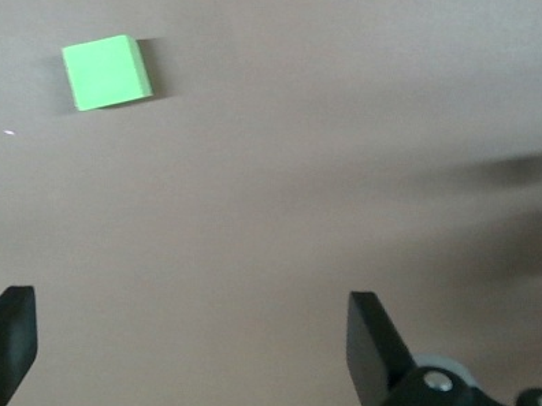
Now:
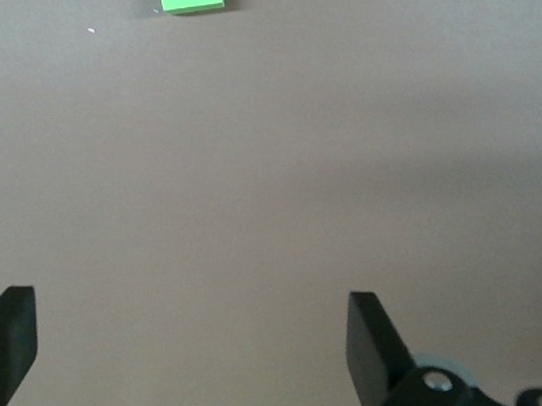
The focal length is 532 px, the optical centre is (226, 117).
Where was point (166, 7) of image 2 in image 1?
[82, 107]
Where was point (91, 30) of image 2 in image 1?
[9, 132]
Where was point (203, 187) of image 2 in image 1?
[147, 291]
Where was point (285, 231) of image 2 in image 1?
[242, 331]
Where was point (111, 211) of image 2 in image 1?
[49, 326]
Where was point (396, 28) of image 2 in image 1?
[339, 100]
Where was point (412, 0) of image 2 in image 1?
[353, 70]
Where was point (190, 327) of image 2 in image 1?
out of view
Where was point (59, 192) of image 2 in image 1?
out of view
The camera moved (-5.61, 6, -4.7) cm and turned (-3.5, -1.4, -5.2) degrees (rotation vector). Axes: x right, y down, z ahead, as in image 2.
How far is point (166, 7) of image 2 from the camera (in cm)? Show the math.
In image 1: (82, 107)
Lens distortion: small
Without the rotation = (82, 107) rotated by (3.5, 1.4, 5.2) degrees = (98, 62)
Shift in x = 98 - 166 = -68 px
Pixels from centre = 98 - 226 = -128 px
Depth = (focal length * move right - pixels from centre * move ahead) / shift = (532 * (-5.61) - (-128) * (-4.7)) / (-68) = (-2984.52 - 601.6) / (-68) = -3586.12 / (-68) = 52.7 cm
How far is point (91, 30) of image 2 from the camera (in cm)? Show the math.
In image 1: (9, 132)
Lens distortion: small
Without the rotation = (9, 132) rotated by (3.5, 1.4, 5.2) degrees = (25, 81)
Shift in x = 25 - 91 = -66 px
Pixels from centre = 25 - 226 = -201 px
Depth = (focal length * move right - pixels from centre * move ahead) / shift = (532 * (-5.61) - (-201) * (-4.7)) / (-66) = (-2984.52 - 944.7) / (-66) = -3929.22 / (-66) = 59.5 cm
